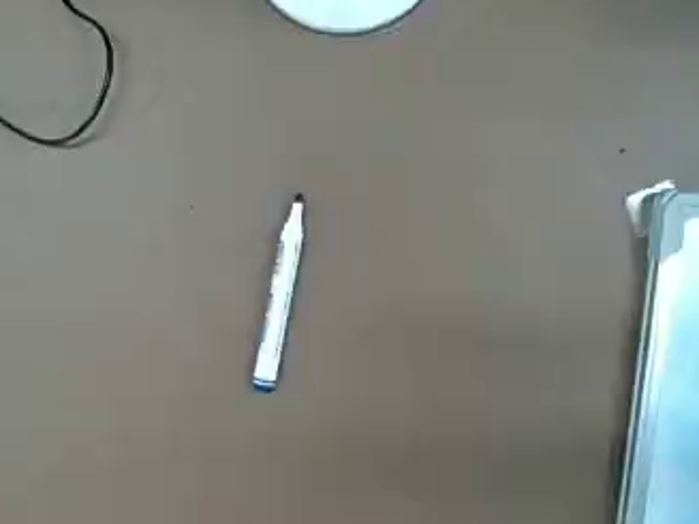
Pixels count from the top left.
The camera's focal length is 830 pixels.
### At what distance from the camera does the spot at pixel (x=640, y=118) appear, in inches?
Maybe 23.7 in.

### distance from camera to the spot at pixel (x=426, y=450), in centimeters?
Roughly 59.0 cm from the viewpoint.

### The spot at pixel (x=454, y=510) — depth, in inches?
The camera is 23.3 in from the spot at pixel (x=454, y=510).

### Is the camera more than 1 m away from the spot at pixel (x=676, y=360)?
Nope

